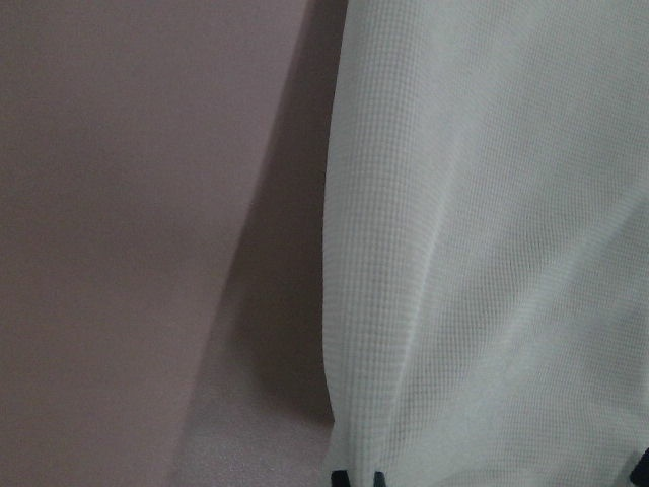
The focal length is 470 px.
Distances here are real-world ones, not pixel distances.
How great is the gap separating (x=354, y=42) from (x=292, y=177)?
0.06 meters

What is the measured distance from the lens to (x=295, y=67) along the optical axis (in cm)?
19.8

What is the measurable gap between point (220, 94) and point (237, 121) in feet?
0.04

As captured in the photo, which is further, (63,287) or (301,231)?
(301,231)

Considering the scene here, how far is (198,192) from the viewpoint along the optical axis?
0.615ft

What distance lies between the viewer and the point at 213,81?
0.19 meters

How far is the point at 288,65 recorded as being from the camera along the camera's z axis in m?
0.20

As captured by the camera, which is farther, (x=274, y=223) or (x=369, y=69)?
(x=274, y=223)

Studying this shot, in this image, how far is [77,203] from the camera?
174mm

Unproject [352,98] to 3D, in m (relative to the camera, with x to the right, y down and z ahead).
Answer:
(0.010, -0.054, 0.171)

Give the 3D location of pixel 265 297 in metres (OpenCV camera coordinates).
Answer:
(-0.025, 0.021, 0.196)

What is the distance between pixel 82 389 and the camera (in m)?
0.18

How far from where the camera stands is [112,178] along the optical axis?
178 millimetres

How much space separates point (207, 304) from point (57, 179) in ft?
0.24

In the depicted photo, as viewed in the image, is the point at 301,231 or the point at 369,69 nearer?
the point at 369,69

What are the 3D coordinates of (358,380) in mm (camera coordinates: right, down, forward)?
(10, 42, 147)

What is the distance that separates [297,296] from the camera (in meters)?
0.20

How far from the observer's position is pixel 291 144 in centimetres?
19.8

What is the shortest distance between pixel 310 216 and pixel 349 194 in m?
0.04

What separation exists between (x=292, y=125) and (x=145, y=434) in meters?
0.14

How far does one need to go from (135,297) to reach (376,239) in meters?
0.10
